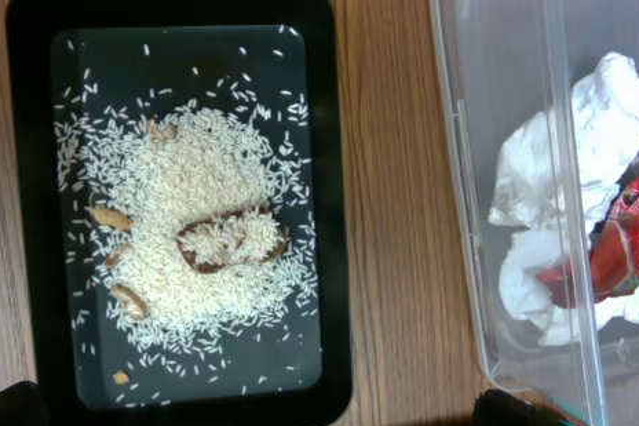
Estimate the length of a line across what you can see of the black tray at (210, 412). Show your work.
Real size ≈ 20.9 cm
Opposite edges: (24, 228), (342, 207)
Apparent size = sqrt((342 - 24)^2 + (228 - 207)^2) = 319 px
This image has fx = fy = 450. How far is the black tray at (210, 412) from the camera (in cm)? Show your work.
Depth = focal length * real size / apparent size = 450 * 20.9 / 319 = 29.5 cm
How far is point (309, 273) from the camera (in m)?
0.31
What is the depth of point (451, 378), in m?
0.33
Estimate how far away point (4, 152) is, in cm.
28.3
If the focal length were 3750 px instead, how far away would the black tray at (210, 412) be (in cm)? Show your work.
Depth = focal length * real size / apparent size = 3750 * 20.9 / 319 = 245.7 cm
